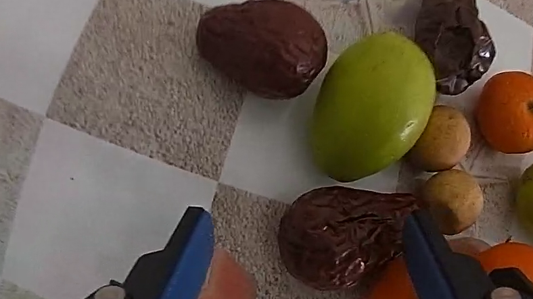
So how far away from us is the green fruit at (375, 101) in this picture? roughly 132 millimeters
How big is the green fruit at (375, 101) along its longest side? roughly 55 millimeters
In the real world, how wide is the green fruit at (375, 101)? roughly 38 millimeters
